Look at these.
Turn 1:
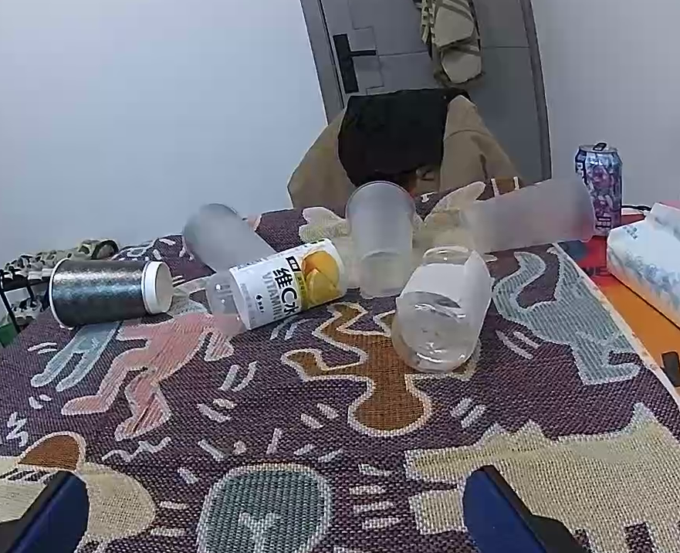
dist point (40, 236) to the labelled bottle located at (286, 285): 205 centimeters.
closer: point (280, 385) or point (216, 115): Point (280, 385).
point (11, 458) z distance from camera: 31 centimeters.
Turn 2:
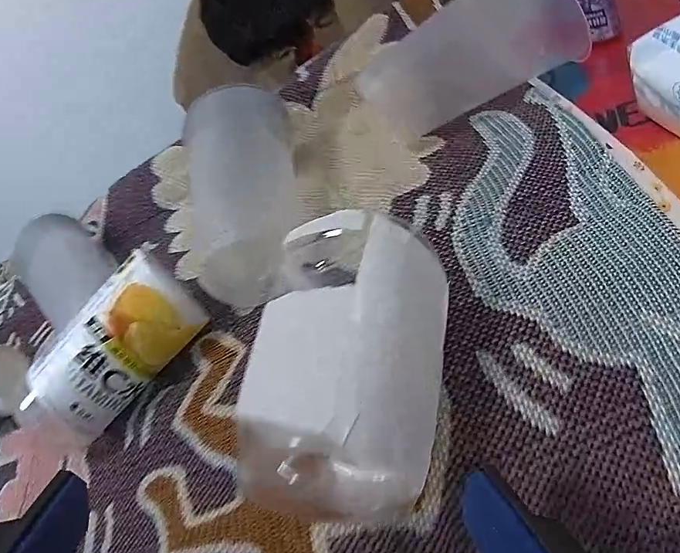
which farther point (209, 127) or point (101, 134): Point (101, 134).
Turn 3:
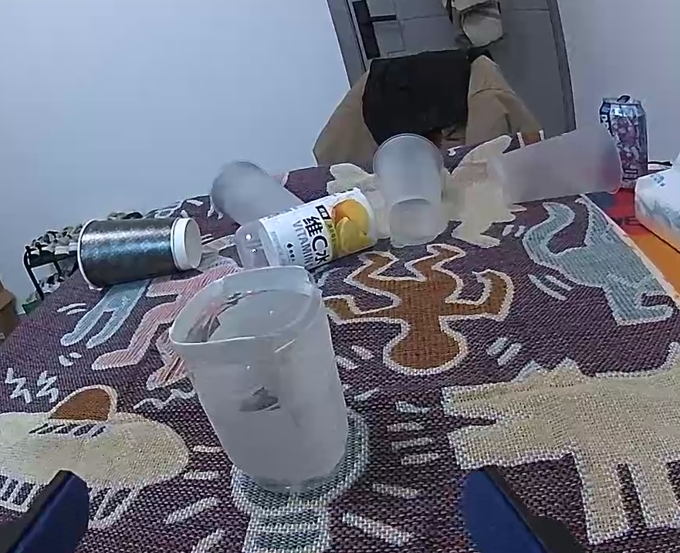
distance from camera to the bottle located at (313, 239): 44 centimeters.
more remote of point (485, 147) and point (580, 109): Point (580, 109).
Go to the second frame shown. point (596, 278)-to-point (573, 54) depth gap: 9 centimeters.
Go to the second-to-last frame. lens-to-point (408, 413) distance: 14 centimeters.
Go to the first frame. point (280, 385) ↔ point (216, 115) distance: 166 centimeters.
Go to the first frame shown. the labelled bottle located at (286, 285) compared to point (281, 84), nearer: The labelled bottle located at (286, 285).
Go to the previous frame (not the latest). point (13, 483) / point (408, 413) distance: 33 centimeters.
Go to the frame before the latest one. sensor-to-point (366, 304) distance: 15 centimeters.
